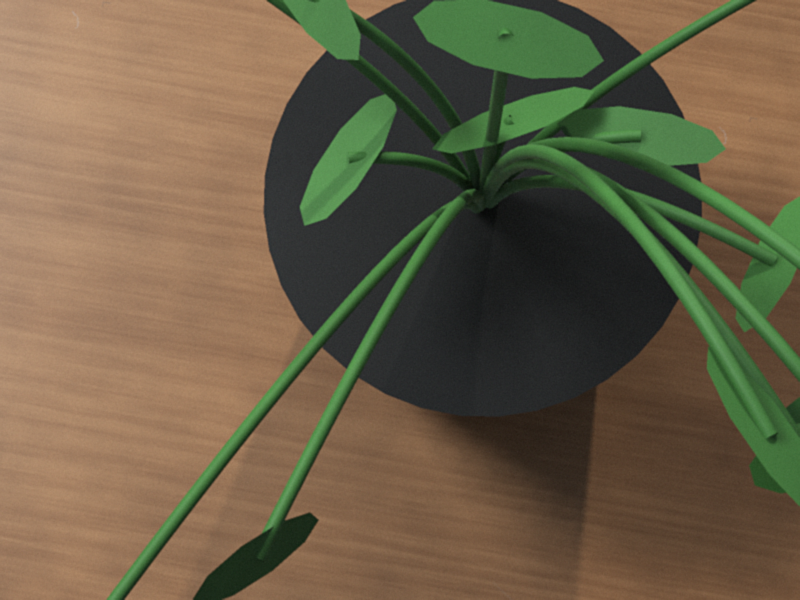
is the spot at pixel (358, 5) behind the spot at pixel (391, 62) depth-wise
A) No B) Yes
B) Yes
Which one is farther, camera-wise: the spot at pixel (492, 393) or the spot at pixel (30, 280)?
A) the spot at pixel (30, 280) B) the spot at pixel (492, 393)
A) the spot at pixel (30, 280)
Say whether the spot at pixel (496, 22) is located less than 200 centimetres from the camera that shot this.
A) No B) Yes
B) Yes
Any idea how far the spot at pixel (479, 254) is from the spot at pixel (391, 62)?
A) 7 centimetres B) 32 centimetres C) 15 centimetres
A) 7 centimetres
